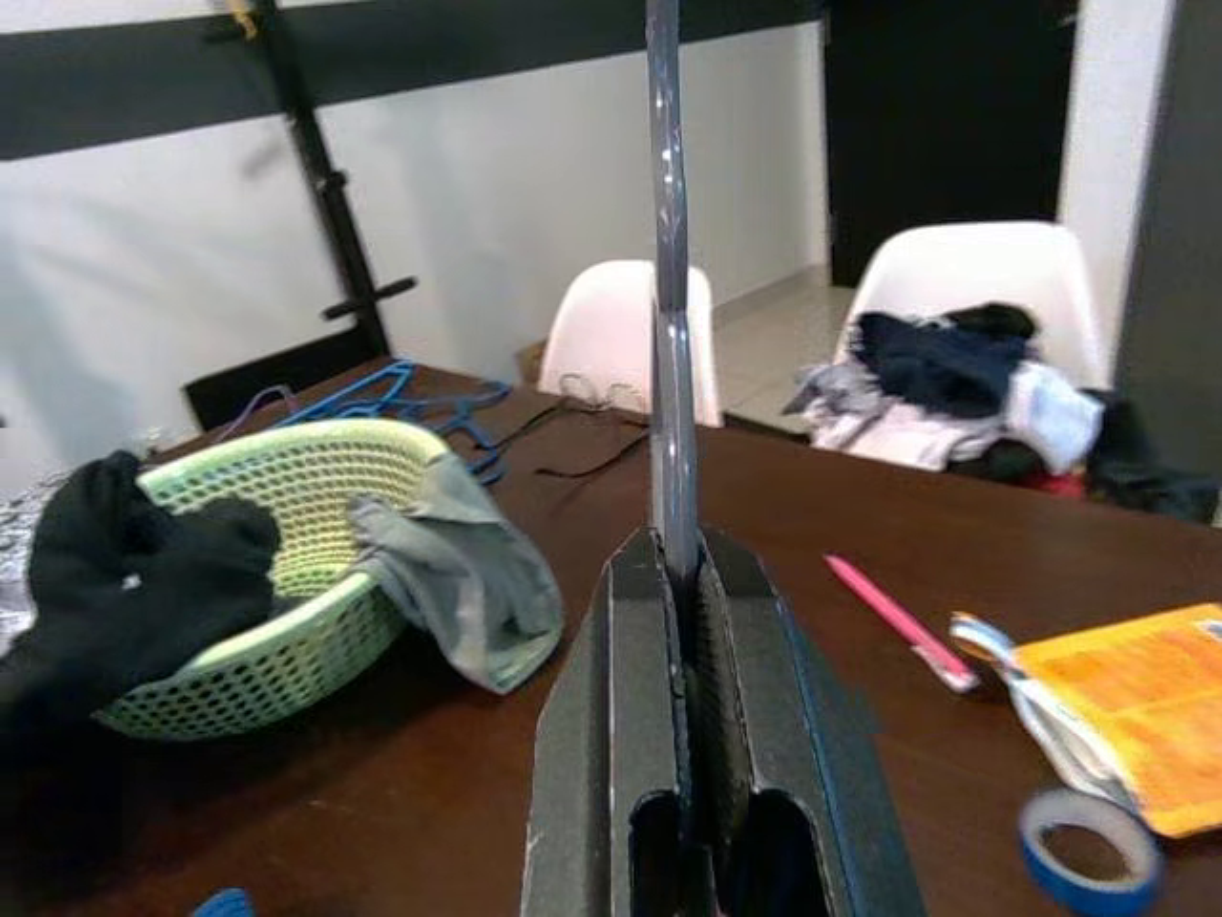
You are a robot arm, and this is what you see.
Q1. Give an estimate of the overall length of the dark cloth near (948,371). Tell me briefly.
A1. around 20 centimeters

Q2. what is distance of the black cloth near (138,587) to the camera
Tell me briefly.
A2. Estimated at 41 centimeters.

